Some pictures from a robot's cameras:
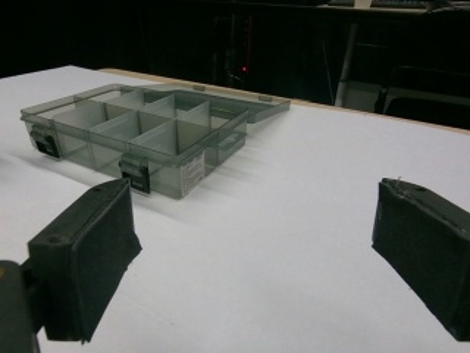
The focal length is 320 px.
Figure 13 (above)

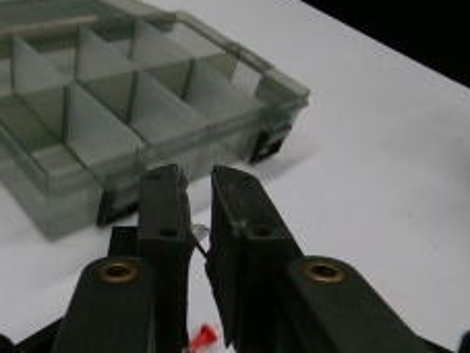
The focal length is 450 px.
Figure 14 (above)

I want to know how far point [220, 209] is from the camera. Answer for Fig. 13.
Somewhere near 0.25 metres.
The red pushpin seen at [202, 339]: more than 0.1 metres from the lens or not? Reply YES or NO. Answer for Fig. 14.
YES
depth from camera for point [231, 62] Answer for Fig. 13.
Approximately 2.10 metres.
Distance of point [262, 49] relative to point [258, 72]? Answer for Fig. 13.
The distance is about 0.15 metres.
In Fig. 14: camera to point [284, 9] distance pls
The depth is 0.58 metres.
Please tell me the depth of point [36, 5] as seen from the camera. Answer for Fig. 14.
0.38 metres from the camera.
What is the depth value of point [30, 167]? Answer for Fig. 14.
The depth is 0.18 metres.
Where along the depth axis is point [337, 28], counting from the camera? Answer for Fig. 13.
It's 1.72 metres away.
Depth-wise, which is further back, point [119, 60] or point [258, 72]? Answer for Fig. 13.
Point [258, 72] is the farther one.
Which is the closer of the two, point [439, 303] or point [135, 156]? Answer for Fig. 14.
Point [135, 156] is closest.
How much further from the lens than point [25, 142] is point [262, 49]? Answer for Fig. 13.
Close to 1.65 metres.
